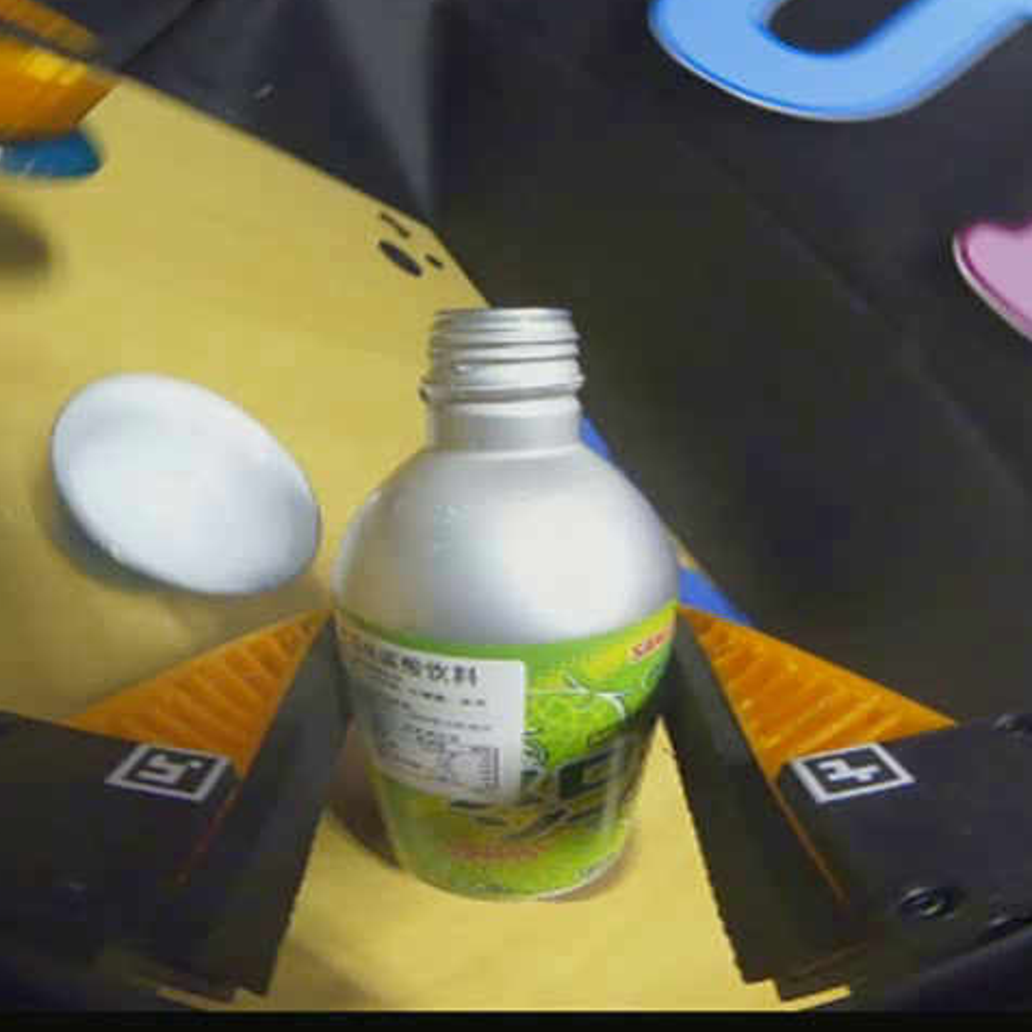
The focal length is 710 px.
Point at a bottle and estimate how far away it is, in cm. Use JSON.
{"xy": [504, 547], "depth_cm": 11.1}
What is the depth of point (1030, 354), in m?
0.406
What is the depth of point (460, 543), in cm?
11.2
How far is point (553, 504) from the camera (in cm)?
11.6
